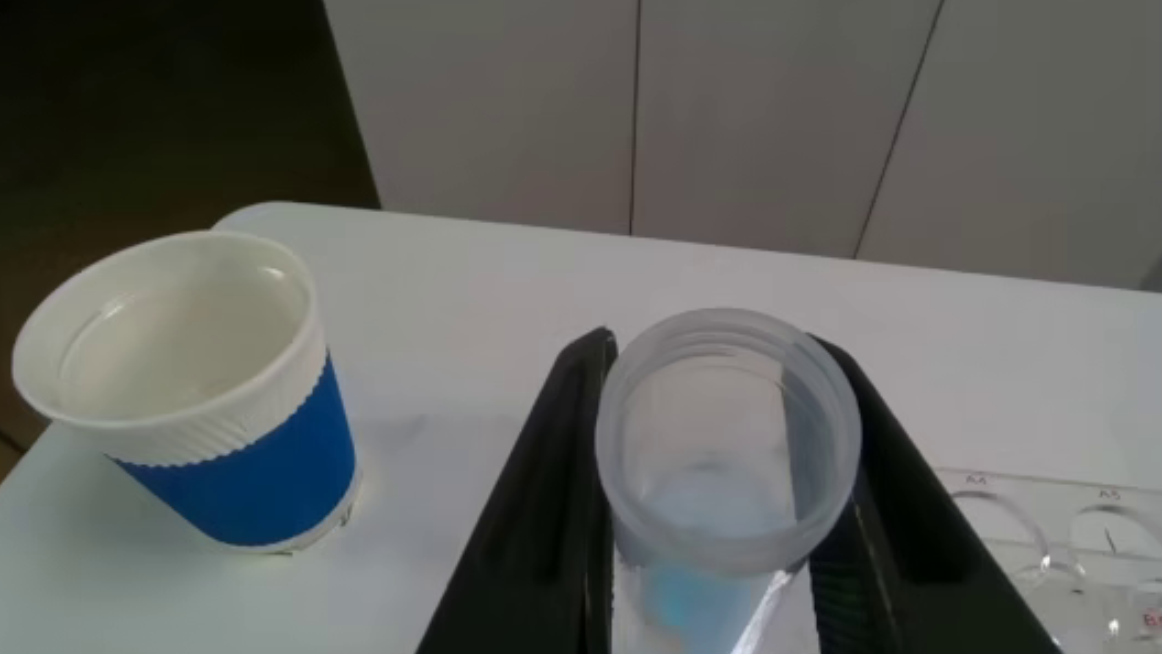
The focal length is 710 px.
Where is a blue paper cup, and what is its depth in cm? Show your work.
Pixel: (172, 362)
Edges: (141, 481), (300, 265)
Size in pixels = sqrt((300 - 141)**2 + (481 - 265)**2) = 268 px
True size ~ 7.5 cm
Depth = focal length * true size / size in pixels = 710 * 7.5 / 268 = 19.9 cm
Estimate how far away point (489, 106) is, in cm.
101.3
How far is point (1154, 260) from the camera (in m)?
0.85
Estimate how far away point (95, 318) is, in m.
0.20
